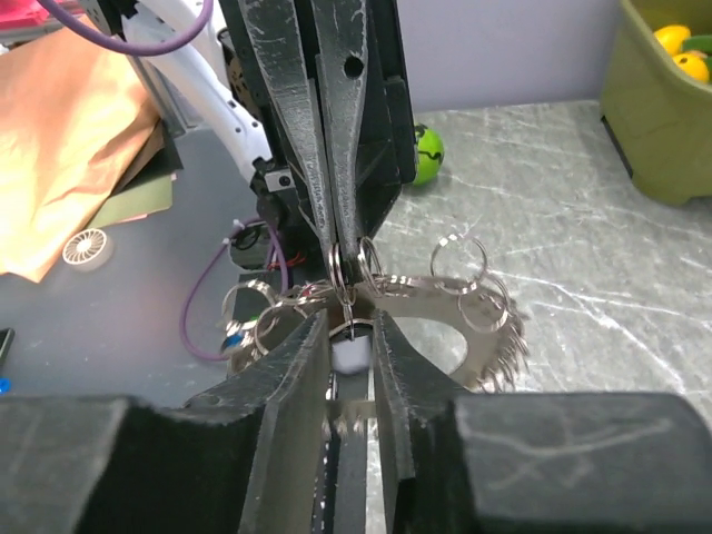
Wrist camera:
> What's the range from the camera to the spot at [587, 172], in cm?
59.9 centimeters
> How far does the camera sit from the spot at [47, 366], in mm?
514 millimeters
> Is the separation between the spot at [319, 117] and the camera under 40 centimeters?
Yes
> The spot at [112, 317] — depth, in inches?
21.4 inches
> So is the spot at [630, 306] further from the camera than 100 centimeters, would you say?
No
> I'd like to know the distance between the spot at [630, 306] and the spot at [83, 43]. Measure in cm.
91.7 centimeters
